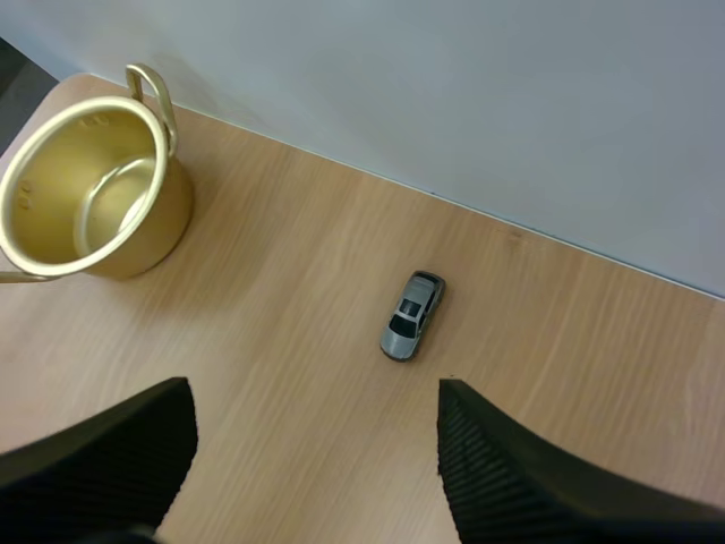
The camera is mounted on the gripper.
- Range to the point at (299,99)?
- Roughly 12.3 inches.
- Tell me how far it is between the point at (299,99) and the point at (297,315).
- Roughly 6.4 inches.
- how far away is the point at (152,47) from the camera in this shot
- Roughly 14.0 inches.
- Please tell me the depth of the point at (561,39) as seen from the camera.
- Roughly 6.4 inches.
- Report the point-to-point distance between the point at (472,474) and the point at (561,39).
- Roughly 6.2 inches.
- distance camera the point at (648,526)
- Roughly 2.0 inches.
